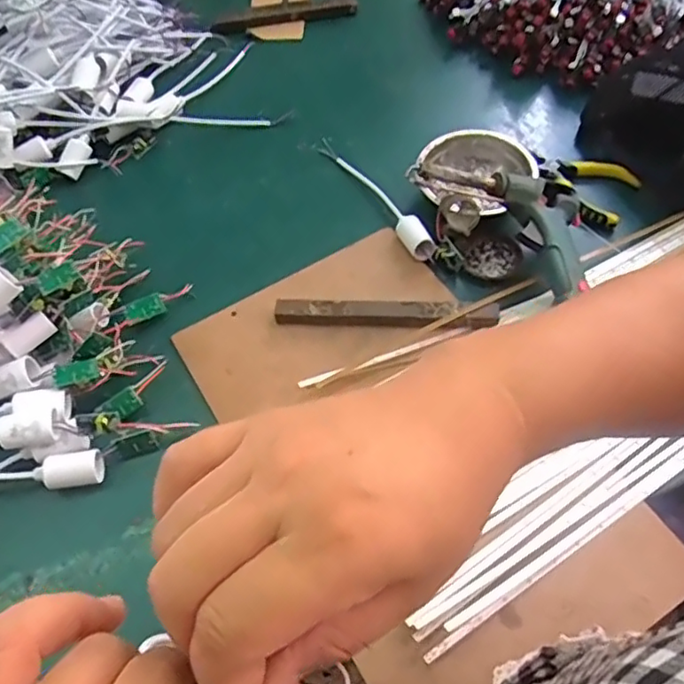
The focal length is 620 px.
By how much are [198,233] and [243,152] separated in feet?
0.44

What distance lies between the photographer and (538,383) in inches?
8.46

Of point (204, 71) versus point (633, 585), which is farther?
point (204, 71)

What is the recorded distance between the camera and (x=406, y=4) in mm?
882

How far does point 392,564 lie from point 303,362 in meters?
0.43

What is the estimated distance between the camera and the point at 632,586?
1.551 ft

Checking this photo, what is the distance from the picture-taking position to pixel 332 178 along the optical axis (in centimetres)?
72.9

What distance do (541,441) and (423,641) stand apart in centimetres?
30.5

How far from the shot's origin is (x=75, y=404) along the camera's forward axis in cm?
58.5

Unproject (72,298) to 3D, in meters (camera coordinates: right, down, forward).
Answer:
(-0.257, -0.042, 0.588)

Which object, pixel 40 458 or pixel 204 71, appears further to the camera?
pixel 204 71

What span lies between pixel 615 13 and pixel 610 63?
0.05m

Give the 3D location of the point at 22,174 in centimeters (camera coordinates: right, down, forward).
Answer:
(-36.7, -19.2, 70.8)

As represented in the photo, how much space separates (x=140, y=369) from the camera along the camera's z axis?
1.926 feet

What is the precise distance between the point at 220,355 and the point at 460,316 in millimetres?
237

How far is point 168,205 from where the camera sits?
729 millimetres

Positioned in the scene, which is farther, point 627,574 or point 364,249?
point 364,249

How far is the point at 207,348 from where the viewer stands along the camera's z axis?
60.8 cm

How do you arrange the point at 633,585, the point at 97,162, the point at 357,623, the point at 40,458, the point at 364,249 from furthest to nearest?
the point at 97,162 → the point at 364,249 → the point at 40,458 → the point at 633,585 → the point at 357,623

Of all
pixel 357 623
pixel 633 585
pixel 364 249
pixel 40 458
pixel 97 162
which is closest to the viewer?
pixel 357 623

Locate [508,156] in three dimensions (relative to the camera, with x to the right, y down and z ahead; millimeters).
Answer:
(184, -206, 683)

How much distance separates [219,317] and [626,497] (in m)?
0.41

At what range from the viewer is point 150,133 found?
0.76m
